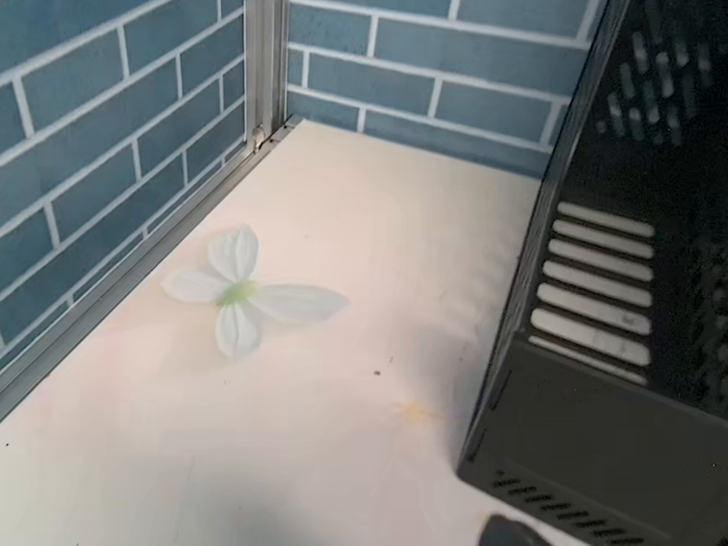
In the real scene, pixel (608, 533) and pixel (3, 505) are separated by twenty-six centimetres, point to point.
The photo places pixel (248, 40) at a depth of forty-eight centimetres.
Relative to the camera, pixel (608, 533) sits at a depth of twenty-six centimetres.
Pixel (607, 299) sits thirty-nine centimetres from the camera.
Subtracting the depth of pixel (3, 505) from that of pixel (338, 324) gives eleven centimetres.
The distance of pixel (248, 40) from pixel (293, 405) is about thirty-three centimetres.
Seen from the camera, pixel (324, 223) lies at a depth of forty-one centimetres.
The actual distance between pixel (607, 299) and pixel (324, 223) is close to eighteen centimetres.
